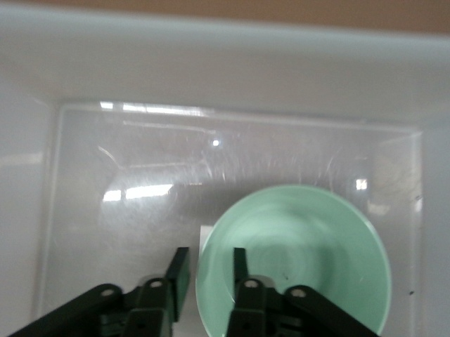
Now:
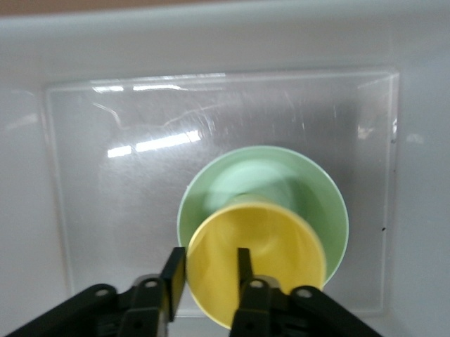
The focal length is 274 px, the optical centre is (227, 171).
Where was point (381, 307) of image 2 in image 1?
out of view
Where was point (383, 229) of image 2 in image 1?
[411, 292]
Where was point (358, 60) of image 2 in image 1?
[386, 115]
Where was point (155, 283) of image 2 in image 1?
on the gripper
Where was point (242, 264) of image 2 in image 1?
on the gripper
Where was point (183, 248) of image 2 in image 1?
on the gripper
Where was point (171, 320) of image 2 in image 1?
on the gripper
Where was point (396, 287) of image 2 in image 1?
out of view
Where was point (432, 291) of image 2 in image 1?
out of view
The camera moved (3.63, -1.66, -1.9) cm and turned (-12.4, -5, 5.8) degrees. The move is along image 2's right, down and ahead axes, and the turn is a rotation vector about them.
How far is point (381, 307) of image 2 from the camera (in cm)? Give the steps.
Match in image 1: out of view, so can't triangulate
Depth by eye: about 24.3 cm
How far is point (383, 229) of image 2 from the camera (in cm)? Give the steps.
Match in image 1: (411, 292)
Lens distortion: small
Corrected for the turn = (411, 292) rotated by (12.4, 5, -5.8) degrees = (443, 212)
Shift in x = 443 - 383 = 60 px
Pixels from centre = 443 - 227 = 216 px
Depth = (focal length * move right - pixels from centre * move ahead) / shift = (274 * 3.63 - 216 * (-1.9)) / 60 = (994.62 - (-410.4)) / 60 = 1405.02 / 60 = 23.4 cm
